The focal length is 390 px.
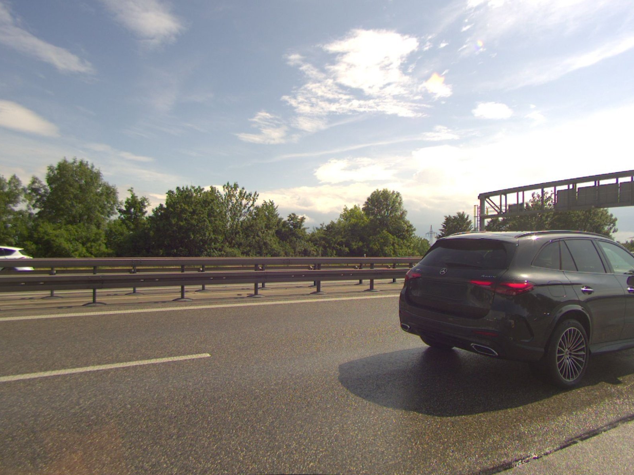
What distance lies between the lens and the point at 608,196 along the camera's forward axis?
3695 centimetres

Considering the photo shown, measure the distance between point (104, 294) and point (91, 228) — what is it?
2518 cm

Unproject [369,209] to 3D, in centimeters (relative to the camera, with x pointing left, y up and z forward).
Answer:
(-625, 325, 4752)

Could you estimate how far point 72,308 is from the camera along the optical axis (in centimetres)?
762

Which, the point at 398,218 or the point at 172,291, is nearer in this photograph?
the point at 172,291

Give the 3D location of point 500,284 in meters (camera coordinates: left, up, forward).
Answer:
(-1.80, -0.45, 3.92)

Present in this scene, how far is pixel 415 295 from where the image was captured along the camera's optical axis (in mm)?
4431

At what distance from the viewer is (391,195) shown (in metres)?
48.1

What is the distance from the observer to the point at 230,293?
10148mm

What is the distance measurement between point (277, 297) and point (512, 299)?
255 inches

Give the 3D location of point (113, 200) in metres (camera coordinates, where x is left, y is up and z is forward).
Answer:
(19.00, 3.29, 35.49)

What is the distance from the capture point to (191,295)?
32.6 ft

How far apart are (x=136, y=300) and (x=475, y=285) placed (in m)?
7.74

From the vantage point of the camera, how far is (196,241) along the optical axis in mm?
33538

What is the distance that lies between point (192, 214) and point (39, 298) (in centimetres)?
2286

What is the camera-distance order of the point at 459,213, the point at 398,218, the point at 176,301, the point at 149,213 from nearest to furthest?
the point at 176,301
the point at 149,213
the point at 398,218
the point at 459,213

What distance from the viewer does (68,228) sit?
3050 cm

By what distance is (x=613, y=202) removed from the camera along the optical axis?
36284mm

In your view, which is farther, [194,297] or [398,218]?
[398,218]

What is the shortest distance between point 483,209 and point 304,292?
135 feet

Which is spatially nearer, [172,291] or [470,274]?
[470,274]

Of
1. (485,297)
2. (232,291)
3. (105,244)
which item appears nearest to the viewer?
(485,297)

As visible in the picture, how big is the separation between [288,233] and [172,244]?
12.1 meters
